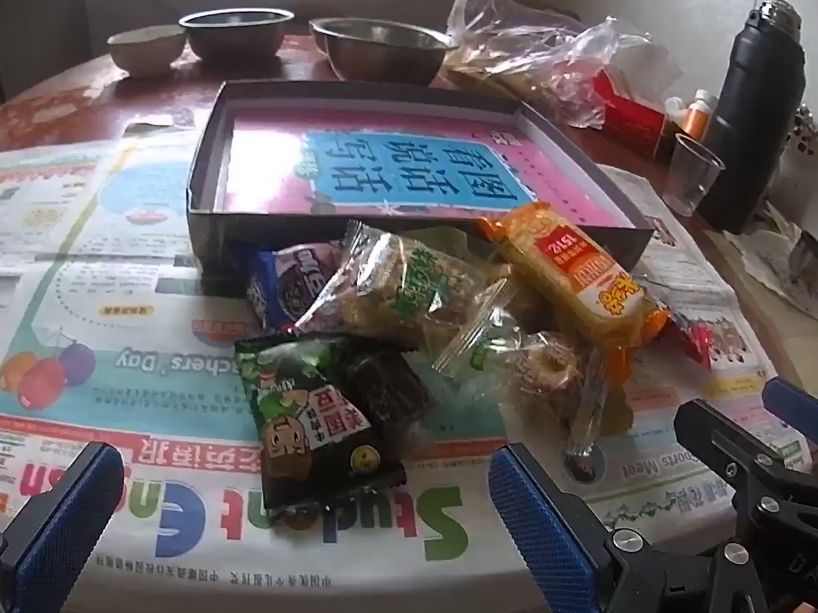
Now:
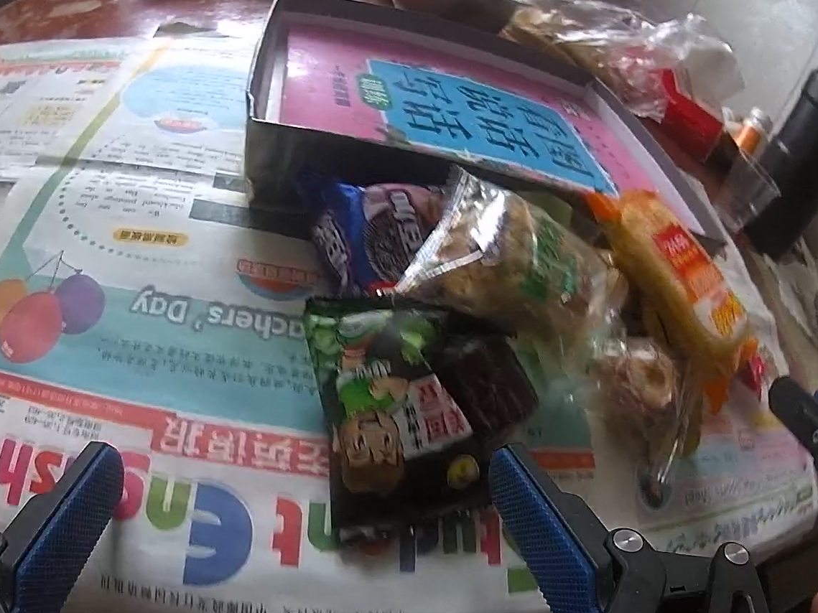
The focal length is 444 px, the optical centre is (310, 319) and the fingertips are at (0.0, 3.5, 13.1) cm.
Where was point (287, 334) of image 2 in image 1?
[230, 372]
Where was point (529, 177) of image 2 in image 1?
[439, 214]
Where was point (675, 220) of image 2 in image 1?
[566, 222]
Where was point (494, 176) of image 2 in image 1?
[396, 221]
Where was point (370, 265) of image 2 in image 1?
[282, 310]
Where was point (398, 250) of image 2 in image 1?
[306, 296]
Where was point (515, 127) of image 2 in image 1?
[437, 169]
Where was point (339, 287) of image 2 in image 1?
[262, 330]
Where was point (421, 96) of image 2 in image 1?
[348, 159]
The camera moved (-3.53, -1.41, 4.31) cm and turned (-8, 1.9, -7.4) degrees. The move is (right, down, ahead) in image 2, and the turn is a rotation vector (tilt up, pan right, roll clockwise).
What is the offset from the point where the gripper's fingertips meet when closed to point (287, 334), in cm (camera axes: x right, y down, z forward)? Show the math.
Same point in image 1: (230, 372)
Lens distortion: small
Corrected for the turn = (230, 372) rotated by (8, -1.9, 7.4) degrees = (213, 298)
Shift in x = 213 − 287 = -74 px
Pixels from centre = 213 − 310 = -97 px
Depth = (focal length × move right − pixels from centre × move ahead) / shift = (444 × (-3.53) − (-97) × 4.31) / (-74) = (-1567.32 − (-418.07)) / (-74) = -1149.25 / (-74) = 15.5 cm
Right of the camera = (x − centre x) × depth / focal length = (287 − 310) × 15.5 / 444 = -0.8 cm
Down from the camera = (y − centre y) × depth / focal length = (334 − 319) × 15.5 / 444 = 0.5 cm
Offset = (right, down, depth) − fingertips = (-0.8, 0.5, 15.5) − (0.0, 3.5, 13.1) = (-0.8, -3.0, 2.4) cm
Would closing now pinch that exact spot? no
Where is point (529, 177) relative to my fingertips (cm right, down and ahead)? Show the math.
Same point in image 1: (439, 214)
Lens distortion: too large to triangulate
Estimated depth ≈ 16.6 cm
Right of the camera ≈ 9.3 cm
Down from the camera ≈ -6.1 cm
Offset = (right, down, depth) − fingertips = (9.3, -6.1, 16.6) − (0.0, 3.5, 13.1) = (9.3, -9.6, 3.5) cm
Would closing now pinch that exact spot? no
